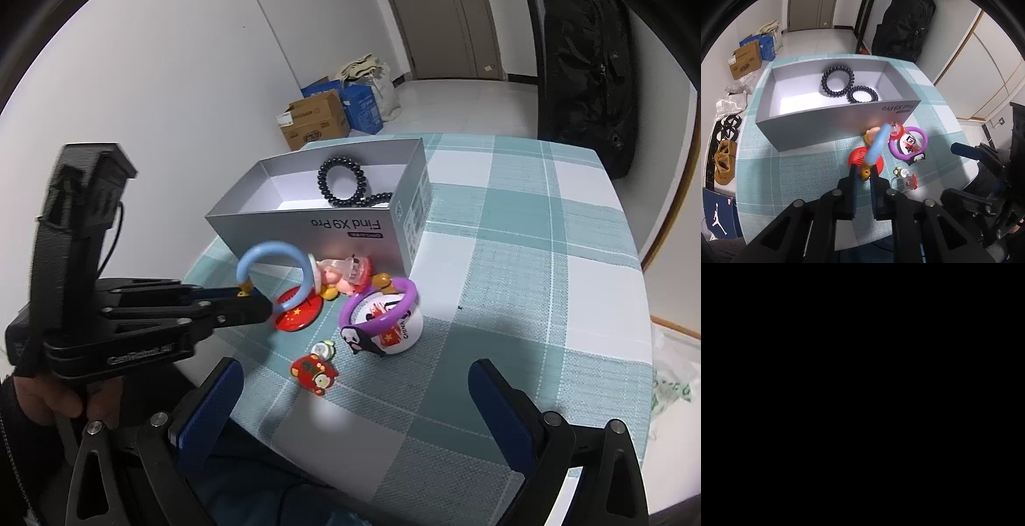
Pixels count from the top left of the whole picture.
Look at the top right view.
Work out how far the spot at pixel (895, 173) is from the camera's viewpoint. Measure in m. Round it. 0.15
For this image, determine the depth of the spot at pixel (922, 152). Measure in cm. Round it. 16
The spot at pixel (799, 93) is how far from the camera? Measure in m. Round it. 0.17
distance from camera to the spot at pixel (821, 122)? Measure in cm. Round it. 11
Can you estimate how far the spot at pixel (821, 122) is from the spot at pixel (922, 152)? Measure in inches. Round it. 5
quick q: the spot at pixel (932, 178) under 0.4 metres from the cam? Yes.
